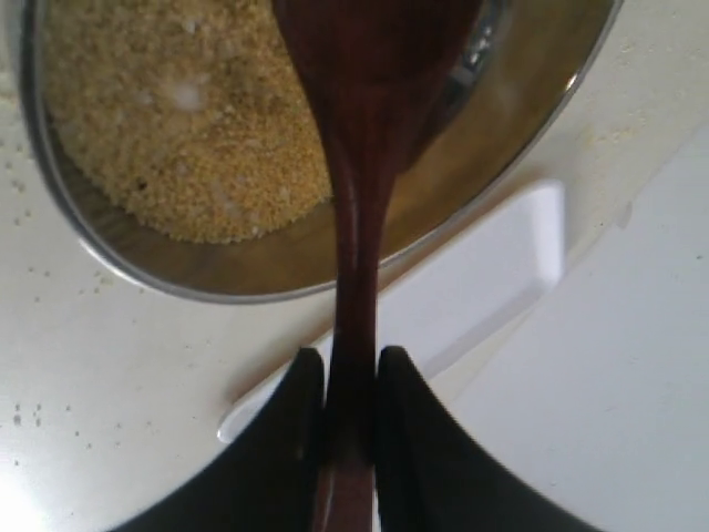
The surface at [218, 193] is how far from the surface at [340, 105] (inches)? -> 2.2 inches
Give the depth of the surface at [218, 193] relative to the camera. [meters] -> 0.141 meters
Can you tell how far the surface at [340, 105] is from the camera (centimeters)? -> 9.8 centimeters
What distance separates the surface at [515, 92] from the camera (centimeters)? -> 16.2 centimeters
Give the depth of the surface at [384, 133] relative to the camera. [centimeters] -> 9.9 centimeters
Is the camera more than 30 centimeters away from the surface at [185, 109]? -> no
